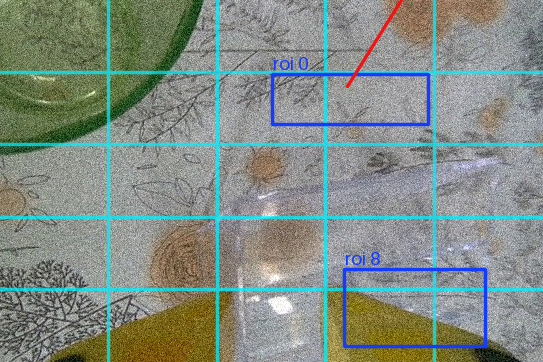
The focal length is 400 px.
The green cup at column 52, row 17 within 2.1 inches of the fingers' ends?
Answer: No.
